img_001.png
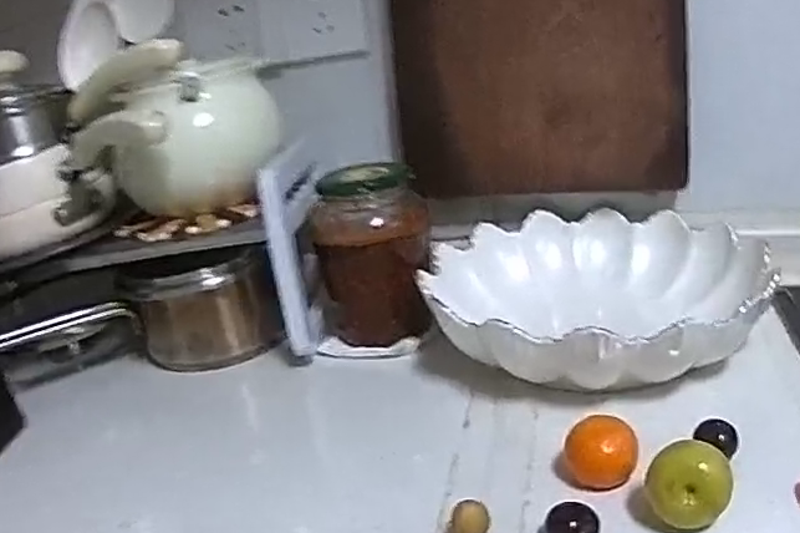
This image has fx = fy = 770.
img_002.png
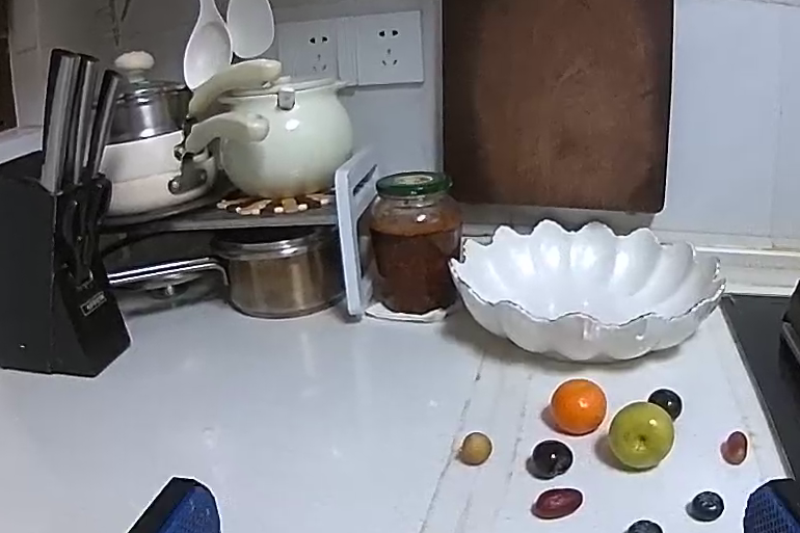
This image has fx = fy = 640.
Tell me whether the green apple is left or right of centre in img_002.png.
right
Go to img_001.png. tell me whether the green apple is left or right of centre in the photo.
right
